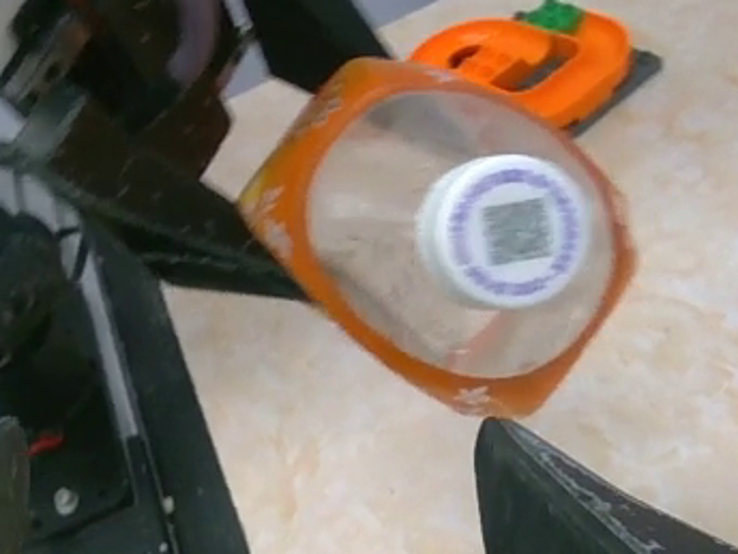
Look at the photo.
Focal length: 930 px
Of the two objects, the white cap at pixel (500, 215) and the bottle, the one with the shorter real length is the white cap.
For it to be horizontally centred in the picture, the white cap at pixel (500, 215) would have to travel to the left.
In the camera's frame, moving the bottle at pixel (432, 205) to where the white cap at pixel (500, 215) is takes 1.2 cm right, 0.3 cm down and 0.5 cm back.
